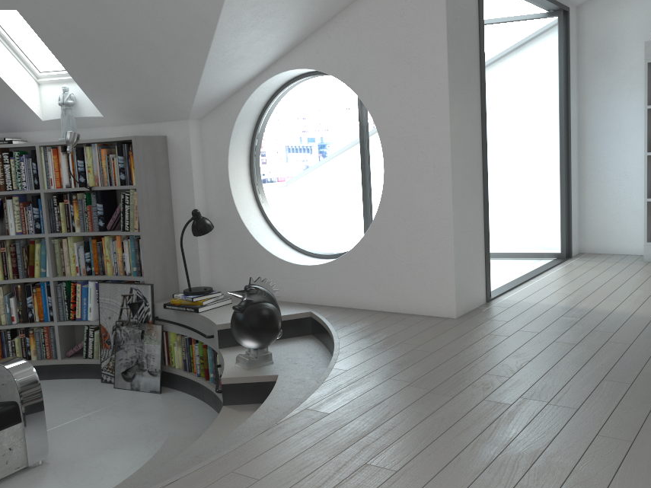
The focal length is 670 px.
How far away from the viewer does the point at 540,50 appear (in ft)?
88.4

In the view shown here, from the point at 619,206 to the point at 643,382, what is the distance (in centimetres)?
395

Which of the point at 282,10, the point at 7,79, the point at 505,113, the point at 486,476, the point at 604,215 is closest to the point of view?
the point at 486,476

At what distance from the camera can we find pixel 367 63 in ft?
15.1

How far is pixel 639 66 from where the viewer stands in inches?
250

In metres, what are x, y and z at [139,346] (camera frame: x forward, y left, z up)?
(5.53, 1.51, -0.83)

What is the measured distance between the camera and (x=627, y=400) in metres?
2.89

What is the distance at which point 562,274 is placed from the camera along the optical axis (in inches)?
228

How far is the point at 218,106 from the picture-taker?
547 centimetres

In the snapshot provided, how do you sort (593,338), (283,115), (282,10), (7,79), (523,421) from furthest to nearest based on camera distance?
(283,115) → (7,79) → (282,10) → (593,338) → (523,421)

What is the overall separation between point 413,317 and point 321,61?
1933 millimetres

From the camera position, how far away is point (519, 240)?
1093 inches

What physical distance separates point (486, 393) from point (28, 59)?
4666 mm

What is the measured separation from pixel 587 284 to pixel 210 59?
336 centimetres

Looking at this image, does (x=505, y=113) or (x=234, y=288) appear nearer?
(x=234, y=288)

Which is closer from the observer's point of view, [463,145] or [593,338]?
[593,338]

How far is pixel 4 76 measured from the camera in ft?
17.7

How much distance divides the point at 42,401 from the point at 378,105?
288 centimetres

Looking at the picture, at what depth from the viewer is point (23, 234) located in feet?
19.2

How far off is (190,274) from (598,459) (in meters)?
4.00

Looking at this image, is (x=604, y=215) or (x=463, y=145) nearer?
(x=463, y=145)

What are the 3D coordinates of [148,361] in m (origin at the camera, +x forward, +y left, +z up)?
(5.48, 1.43, -0.95)

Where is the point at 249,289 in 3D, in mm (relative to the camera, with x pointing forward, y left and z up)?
(4218, 474, -284)
